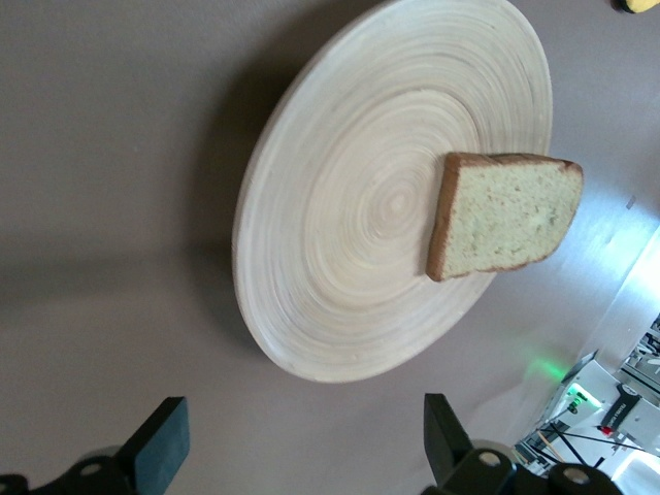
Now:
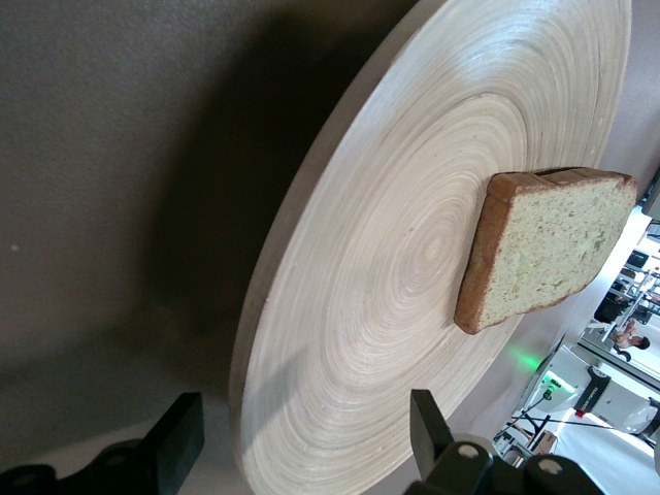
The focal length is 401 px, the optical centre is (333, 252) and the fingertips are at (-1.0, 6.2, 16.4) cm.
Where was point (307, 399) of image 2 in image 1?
[291, 286]
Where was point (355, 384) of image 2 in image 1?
[333, 295]
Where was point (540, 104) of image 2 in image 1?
[481, 100]
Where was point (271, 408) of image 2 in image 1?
[261, 274]
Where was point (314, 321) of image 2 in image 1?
[293, 226]
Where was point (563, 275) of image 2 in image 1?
[520, 243]
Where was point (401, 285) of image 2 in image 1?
[370, 226]
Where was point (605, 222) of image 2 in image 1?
[554, 200]
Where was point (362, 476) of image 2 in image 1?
[336, 370]
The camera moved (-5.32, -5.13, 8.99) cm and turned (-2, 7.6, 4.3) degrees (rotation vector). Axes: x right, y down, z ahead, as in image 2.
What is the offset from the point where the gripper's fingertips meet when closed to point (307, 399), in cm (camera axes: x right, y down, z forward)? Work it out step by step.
Same point in image 1: (291, 286)
Lens distortion: small
Corrected for the turn = (291, 286) rotated by (2, -7.6, -4.3) degrees = (239, 278)
Parallax in y = 278 - 399 = -121 px
Pixels from centre = 278 - 252 = 26 px
Depth = (focal length * move down - pixels from centre * move ahead) / parallax = (401 * (-5.13) - 26 * 8.99) / (-121) = (-2057.13 - 233.74) / (-121) = -2290.87 / (-121) = 18.9 cm
Right of the camera = (x - centre x) * depth / focal length = (307 - 333) * 18.9 / 401 = -1.2 cm
Down from the camera = (y - centre y) * depth / focal length = (399 - 252) * 18.9 / 401 = 6.9 cm
From the fingertips = (right, down, depth) - fingertips = (-1.2, 6.9, 18.9) - (-1.0, 6.2, 16.4) = (-0.2, 0.7, 2.5) cm
Would the fingertips close on that exact spot? no
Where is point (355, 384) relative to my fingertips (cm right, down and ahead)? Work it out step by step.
Same point in image 1: (333, 295)
Lens distortion: small
Corrected for the turn = (333, 295) rotated by (2, -7.6, -4.3) degrees = (282, 283)
Parallax in y = 283 - 384 = -101 px
Pixels from centre = 283 - 252 = 31 px
Depth = (focal length * move down - pixels from centre * move ahead) / parallax = (401 * (-5.13) - 31 * 8.99) / (-101) = (-2057.13 - 278.69) / (-101) = -2335.82 / (-101) = 23.1 cm
Right of the camera = (x - centre x) * depth / focal length = (355 - 333) * 23.1 / 401 = 1.3 cm
Down from the camera = (y - centre y) * depth / focal length = (384 - 252) * 23.1 / 401 = 7.6 cm
From the fingertips = (right, down, depth) - fingertips = (1.3, 7.6, 23.1) - (-1.0, 6.2, 16.4) = (2.3, 1.4, 6.7) cm
Would the fingertips close on that exact spot? no
